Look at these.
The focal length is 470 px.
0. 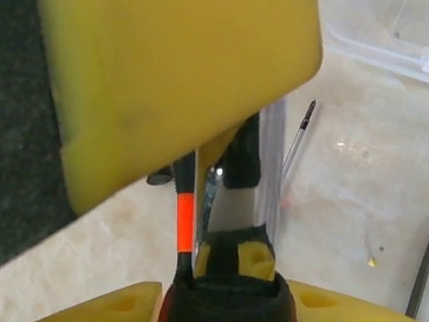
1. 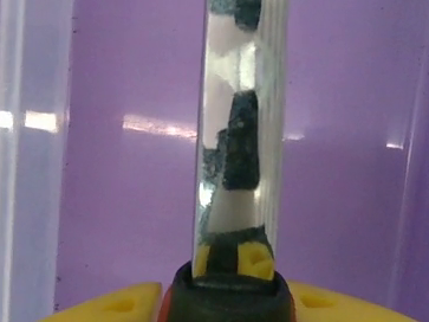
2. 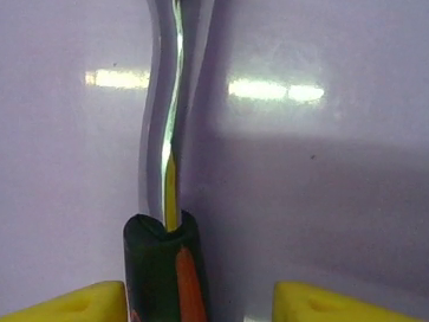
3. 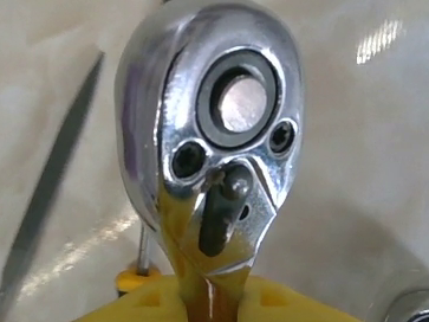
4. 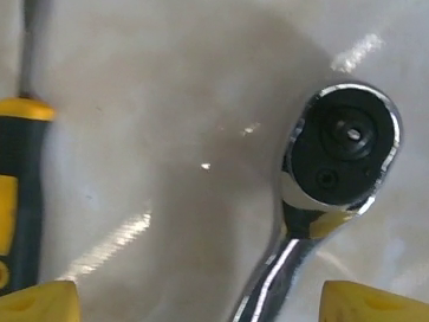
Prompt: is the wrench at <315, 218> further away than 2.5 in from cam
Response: yes

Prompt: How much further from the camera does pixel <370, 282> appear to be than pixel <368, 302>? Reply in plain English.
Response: Around 2.0 in deeper.

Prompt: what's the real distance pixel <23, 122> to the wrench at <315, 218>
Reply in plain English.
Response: That's roughly 3.3 in.

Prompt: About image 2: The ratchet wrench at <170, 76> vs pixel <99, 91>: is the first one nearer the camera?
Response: yes

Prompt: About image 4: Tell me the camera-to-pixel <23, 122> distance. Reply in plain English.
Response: 5.1 in, roughly.

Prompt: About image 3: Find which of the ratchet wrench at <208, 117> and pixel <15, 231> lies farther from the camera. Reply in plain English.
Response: Pixel <15, 231>, it's more distant.

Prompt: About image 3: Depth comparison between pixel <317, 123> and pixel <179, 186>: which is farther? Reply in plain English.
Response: Pixel <317, 123> is more distant.

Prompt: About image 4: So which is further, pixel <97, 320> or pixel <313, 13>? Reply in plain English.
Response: Looks like pixel <97, 320>.

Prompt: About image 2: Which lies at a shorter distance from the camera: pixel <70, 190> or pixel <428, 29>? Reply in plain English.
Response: Closer: pixel <428, 29>

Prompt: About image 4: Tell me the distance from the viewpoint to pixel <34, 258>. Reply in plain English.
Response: It's 5.4 in away.

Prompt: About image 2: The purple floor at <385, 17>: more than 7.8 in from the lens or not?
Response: no

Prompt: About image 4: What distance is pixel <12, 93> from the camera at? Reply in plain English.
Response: I'd say 5.6 in.

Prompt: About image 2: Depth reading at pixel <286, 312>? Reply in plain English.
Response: Its depth is about 3.3 in.

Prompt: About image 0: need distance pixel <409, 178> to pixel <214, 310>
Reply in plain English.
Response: Just about 6.1 in.

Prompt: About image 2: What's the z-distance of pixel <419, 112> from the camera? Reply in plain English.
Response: Maybe 3.6 in.

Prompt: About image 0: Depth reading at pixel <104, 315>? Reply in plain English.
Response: 3.0 in from the camera.

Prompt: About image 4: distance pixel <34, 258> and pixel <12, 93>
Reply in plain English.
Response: About 2.0 in.

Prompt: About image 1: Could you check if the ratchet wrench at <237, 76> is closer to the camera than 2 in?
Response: no

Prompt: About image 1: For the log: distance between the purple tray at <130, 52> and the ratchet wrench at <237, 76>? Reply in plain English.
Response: About 4.9 in, straight-line.

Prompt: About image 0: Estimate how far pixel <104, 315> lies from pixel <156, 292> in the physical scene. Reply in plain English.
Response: ~0.4 in

